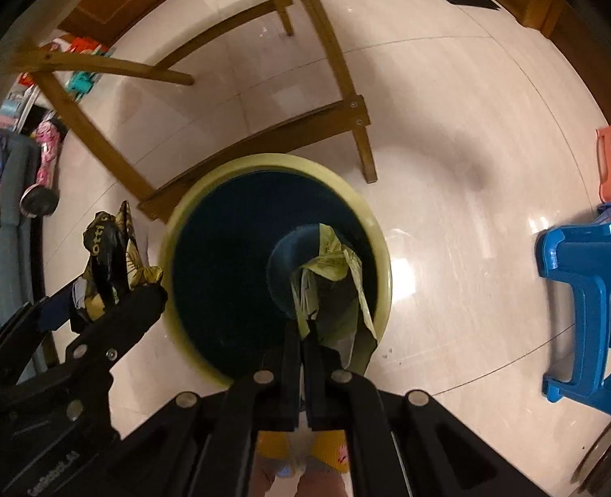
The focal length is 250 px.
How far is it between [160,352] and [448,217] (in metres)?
0.745

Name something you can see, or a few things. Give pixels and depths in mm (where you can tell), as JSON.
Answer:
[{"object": "pale green wrapper", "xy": [331, 249]}, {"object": "bin", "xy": [384, 262], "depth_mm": 192}]

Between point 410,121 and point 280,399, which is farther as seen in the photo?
point 410,121

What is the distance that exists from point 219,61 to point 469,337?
0.949 m

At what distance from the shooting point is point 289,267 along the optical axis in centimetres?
42.0

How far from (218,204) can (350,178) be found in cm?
27.1

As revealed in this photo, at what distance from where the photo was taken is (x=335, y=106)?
29.2 cm

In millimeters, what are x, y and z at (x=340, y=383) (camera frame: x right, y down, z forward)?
(12, 44, 73)

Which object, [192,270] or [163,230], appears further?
[163,230]

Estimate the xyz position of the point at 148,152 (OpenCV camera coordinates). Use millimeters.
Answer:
(-469, -297, 602)

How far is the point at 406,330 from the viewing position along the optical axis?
410 mm

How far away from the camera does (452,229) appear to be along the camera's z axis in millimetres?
398

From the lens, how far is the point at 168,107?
1.963ft

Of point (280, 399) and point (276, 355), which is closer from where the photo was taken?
point (280, 399)

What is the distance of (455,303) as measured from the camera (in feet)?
1.276

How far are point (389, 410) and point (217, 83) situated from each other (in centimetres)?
76.3

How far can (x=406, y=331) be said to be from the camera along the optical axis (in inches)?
16.14

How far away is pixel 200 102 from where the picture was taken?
56.4cm
